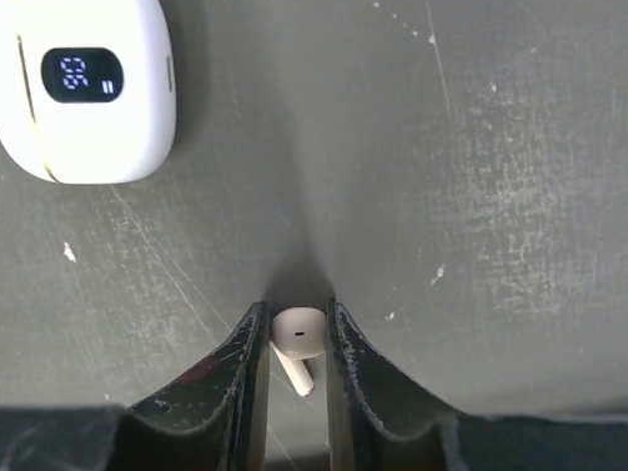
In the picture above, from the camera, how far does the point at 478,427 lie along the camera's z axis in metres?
0.033

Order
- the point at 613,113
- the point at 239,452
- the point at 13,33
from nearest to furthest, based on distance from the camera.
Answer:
the point at 239,452
the point at 13,33
the point at 613,113

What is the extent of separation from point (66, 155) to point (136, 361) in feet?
0.242

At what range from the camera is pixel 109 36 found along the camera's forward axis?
110mm

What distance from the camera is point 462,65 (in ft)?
0.426

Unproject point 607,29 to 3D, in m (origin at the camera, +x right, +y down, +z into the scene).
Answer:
(0.075, -0.053, 0.126)

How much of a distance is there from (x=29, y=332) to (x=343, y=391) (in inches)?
4.89

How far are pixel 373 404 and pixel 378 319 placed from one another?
0.077 m

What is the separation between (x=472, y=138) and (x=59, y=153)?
0.351ft

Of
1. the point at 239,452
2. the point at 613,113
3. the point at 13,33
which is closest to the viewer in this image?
the point at 239,452

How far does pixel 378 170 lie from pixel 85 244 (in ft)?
0.299

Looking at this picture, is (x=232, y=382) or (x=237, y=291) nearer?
(x=232, y=382)

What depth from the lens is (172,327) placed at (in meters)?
0.156

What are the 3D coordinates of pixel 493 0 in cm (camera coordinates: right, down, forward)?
(4.6, -6.0, 12.5)

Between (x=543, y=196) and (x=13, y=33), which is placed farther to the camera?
(x=543, y=196)

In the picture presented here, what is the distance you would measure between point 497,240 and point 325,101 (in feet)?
0.209

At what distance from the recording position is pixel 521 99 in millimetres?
131

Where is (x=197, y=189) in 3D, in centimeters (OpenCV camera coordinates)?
(-3.4, -1.3, 14.2)

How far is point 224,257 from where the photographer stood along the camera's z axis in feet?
0.485

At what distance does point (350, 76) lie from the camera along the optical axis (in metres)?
0.132

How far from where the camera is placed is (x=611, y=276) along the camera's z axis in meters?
0.145

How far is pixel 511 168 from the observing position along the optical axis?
0.449 ft

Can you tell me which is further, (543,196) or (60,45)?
(543,196)
